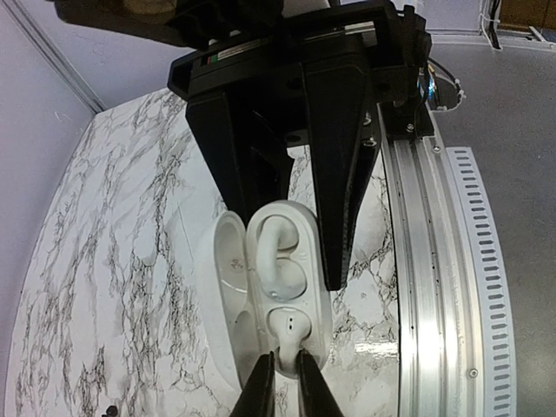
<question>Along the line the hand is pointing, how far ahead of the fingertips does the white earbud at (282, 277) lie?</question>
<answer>Roughly 13 millimeters.</answer>
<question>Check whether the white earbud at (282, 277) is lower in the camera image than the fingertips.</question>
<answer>No.</answer>
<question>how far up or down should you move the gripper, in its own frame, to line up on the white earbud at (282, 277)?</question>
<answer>Up by 30 millimeters.</answer>
